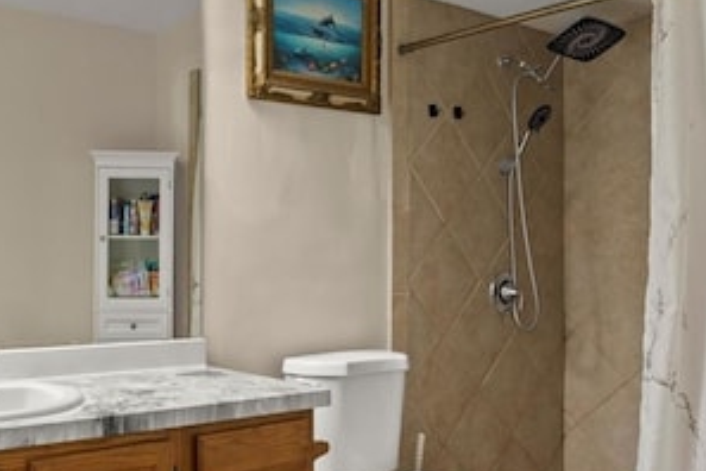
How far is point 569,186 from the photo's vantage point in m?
3.91

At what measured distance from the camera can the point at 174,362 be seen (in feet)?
7.65

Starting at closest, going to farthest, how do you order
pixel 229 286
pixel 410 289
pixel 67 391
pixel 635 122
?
pixel 67 391
pixel 229 286
pixel 410 289
pixel 635 122

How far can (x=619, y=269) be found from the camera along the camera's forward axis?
3.70 meters

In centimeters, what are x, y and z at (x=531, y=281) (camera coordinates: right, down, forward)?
(77, 22, 366)

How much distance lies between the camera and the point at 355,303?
9.56 feet

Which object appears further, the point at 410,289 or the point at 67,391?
the point at 410,289

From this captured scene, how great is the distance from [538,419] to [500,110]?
1.41m

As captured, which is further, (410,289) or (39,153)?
(410,289)

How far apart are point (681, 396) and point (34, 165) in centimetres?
203

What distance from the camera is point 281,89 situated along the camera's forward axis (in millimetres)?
2673

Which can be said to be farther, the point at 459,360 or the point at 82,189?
the point at 459,360

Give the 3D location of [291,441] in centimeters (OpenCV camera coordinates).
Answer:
(-17, 55, 199)

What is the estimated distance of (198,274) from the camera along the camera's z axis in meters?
2.42

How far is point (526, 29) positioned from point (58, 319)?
8.44ft

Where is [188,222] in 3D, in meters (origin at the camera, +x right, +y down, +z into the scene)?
(-0.54, -0.04, 2.40)

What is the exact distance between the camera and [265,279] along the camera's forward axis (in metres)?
2.63

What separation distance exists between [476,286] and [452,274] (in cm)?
16

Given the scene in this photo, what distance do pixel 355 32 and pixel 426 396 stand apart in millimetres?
1434

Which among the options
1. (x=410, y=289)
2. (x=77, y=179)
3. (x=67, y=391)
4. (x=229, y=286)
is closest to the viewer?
(x=67, y=391)

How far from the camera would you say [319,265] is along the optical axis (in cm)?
281

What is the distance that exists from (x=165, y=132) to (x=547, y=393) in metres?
2.28

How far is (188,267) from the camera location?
2395 mm
